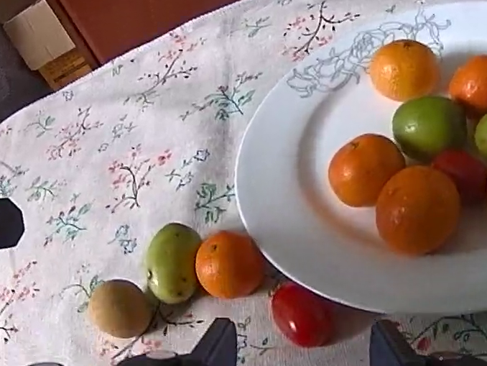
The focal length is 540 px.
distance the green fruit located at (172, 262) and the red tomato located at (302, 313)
~6.7 cm.
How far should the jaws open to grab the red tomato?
~2.6 cm.
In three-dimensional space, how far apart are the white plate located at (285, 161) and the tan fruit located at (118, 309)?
~10.4 cm.
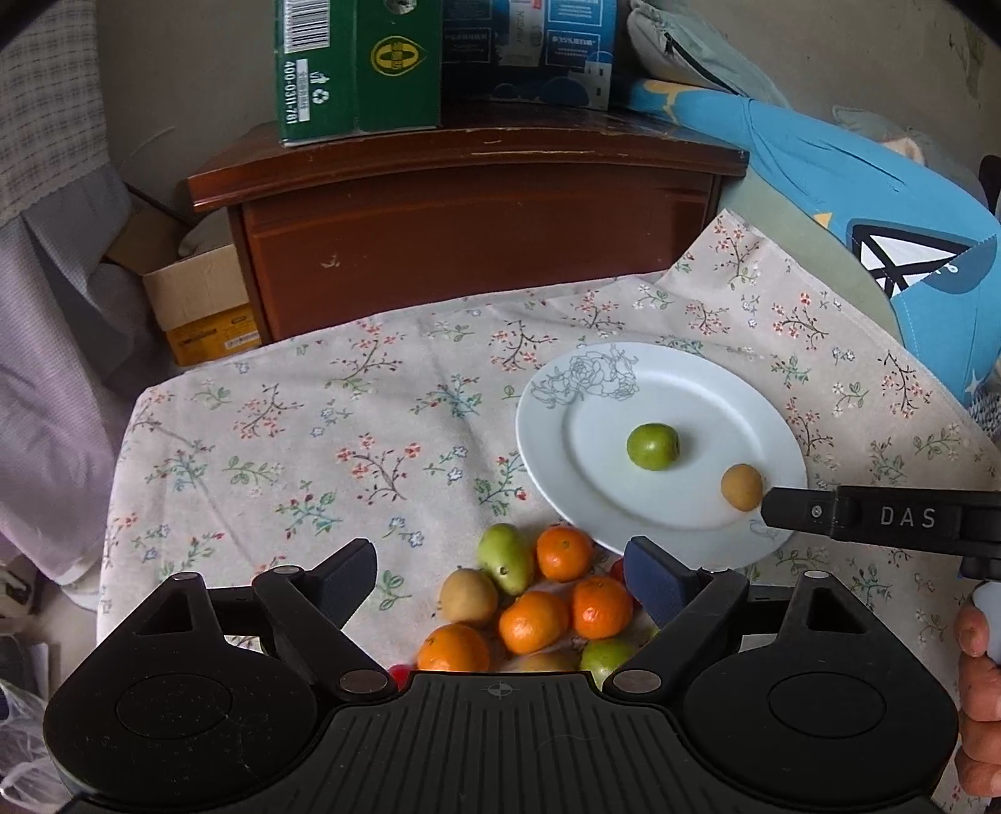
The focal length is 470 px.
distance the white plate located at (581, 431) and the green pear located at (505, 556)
~11.3 cm.
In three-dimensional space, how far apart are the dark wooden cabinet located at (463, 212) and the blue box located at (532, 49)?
~30.1 cm.
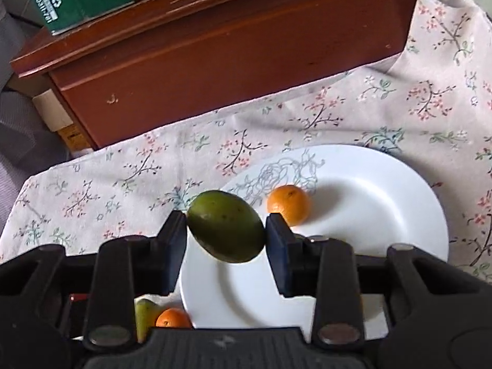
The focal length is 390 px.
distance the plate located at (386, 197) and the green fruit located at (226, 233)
~19.1 cm.
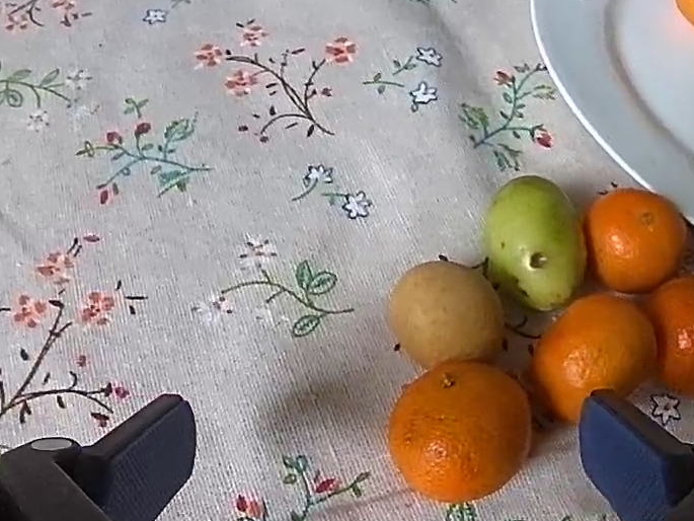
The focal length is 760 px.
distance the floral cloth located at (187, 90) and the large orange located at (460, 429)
~14.5 cm.
